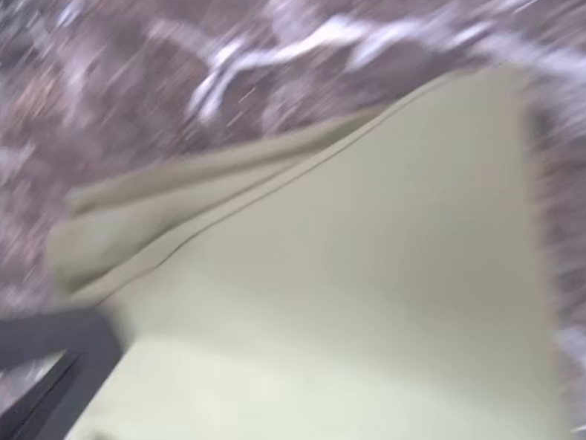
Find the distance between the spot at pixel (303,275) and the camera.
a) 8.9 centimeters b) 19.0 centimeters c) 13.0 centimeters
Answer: b
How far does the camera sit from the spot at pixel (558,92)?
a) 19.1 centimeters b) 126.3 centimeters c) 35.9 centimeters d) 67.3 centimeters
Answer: a
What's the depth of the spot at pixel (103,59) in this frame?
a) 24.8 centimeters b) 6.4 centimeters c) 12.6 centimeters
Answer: a
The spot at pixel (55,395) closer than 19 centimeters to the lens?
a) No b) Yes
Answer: b
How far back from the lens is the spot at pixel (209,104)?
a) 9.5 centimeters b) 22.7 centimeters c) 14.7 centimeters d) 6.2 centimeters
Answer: b
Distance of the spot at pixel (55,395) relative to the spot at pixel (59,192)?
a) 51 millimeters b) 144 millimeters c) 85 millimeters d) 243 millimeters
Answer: b
